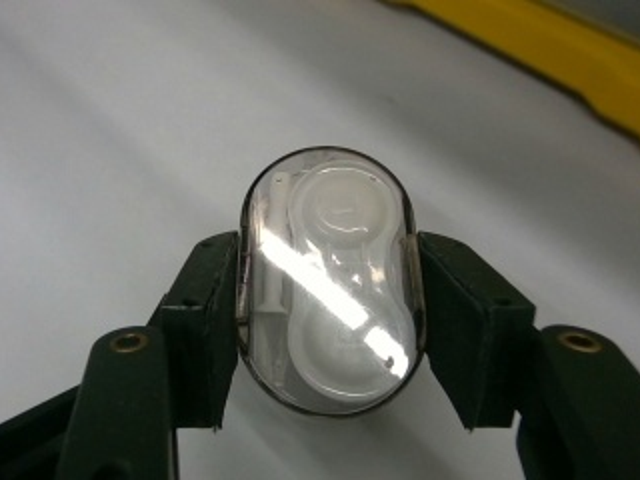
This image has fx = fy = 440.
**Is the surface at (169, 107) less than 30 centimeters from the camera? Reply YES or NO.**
YES

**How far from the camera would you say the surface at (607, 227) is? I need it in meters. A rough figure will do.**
Roughly 0.14 meters.

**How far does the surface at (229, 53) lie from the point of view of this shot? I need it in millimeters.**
Maybe 179 millimeters.

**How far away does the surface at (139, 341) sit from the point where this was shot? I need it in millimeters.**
About 65 millimeters from the camera.

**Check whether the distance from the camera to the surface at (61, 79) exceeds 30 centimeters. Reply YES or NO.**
NO

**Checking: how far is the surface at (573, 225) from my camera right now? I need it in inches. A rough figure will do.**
Roughly 6 inches from the viewpoint.

